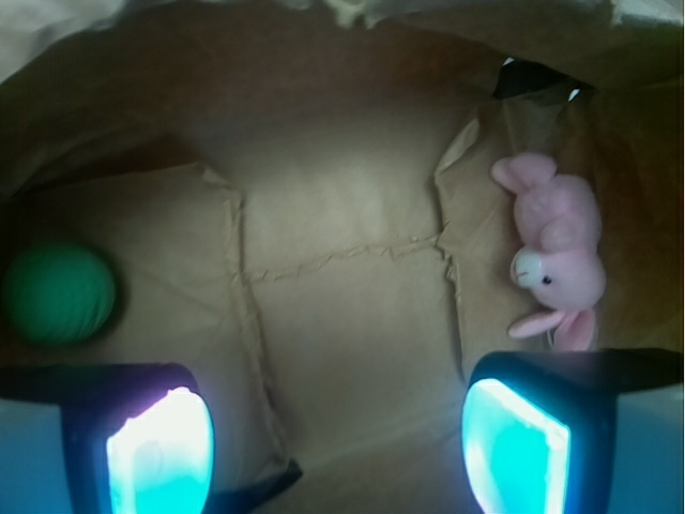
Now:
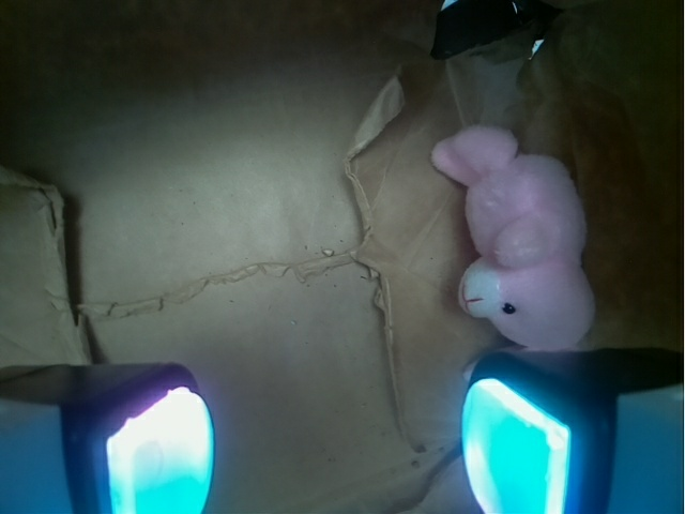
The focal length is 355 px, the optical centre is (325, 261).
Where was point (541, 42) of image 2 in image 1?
[575, 93]
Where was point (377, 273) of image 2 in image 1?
[449, 255]
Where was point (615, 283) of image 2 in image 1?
[621, 265]
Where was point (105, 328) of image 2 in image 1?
[259, 288]
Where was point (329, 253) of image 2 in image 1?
[414, 239]
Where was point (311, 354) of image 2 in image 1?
[401, 312]
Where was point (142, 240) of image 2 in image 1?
[286, 226]
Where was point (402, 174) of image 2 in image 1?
[470, 183]
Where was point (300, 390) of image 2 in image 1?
[393, 337]
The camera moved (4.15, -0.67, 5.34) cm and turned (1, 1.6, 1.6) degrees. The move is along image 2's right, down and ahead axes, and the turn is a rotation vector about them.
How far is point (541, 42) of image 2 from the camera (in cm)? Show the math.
Same point in image 1: (575, 93)
Lens distortion: too large to triangulate
Depth ≈ 11.4 cm
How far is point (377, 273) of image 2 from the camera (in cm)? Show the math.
Same point in image 1: (449, 255)
Lens distortion: small
Without the rotation = (449, 255) rotated by (-1, -1.6, -1.6) degrees = (438, 258)
Parallax in x = 438 - 377 = 61 px
Pixels from centre = 438 - 325 = 113 px
Depth = (focal length * move right - pixels from centre * move ahead) / parallax = (355 * 4.15 - 113 * 5.34) / 61 = (1473.25 - 603.42) / 61 = 869.83 / 61 = 14.3 cm
